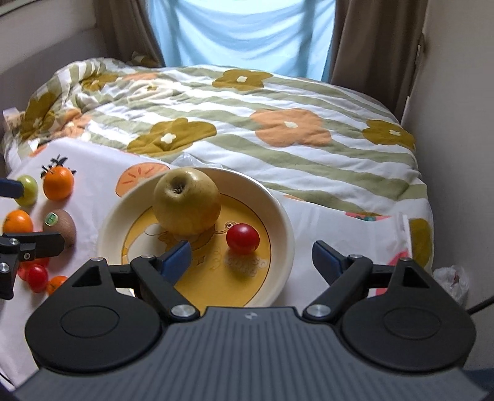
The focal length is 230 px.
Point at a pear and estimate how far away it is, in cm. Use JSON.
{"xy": [187, 200], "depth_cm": 20.6}
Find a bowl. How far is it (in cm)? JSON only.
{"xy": [285, 222], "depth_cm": 22.3}
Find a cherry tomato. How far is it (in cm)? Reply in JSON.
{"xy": [242, 238], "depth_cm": 21.5}
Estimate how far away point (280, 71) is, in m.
1.352
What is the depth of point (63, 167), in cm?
27.0
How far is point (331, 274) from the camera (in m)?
0.106
